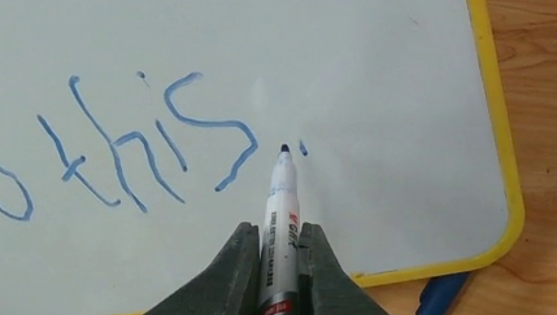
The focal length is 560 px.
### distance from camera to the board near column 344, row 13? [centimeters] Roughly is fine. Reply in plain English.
The distance from the camera to the board near column 344, row 13 is 18cm.

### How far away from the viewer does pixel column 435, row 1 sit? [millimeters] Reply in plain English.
The camera is separated from pixel column 435, row 1 by 174mm.

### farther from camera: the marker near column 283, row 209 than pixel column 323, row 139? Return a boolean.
False

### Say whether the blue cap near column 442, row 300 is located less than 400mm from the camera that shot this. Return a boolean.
True

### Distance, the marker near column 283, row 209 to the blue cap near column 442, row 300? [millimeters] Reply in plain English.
The actual distance between the marker near column 283, row 209 and the blue cap near column 442, row 300 is close to 122mm.

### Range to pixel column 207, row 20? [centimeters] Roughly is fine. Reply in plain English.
Pixel column 207, row 20 is at a depth of 19cm.

